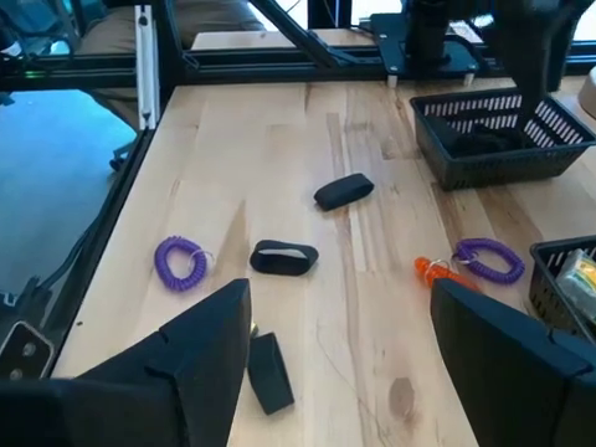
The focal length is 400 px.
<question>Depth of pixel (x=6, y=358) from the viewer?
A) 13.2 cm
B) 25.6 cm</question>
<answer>B)</answer>
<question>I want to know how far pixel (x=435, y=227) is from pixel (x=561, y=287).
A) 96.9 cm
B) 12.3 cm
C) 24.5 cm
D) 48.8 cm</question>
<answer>B)</answer>
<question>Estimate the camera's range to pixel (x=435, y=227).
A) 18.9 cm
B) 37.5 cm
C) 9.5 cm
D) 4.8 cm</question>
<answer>B)</answer>
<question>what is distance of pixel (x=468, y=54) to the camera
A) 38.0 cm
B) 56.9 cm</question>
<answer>B)</answer>
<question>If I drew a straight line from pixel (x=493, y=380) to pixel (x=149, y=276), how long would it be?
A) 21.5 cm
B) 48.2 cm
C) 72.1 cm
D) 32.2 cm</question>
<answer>D)</answer>
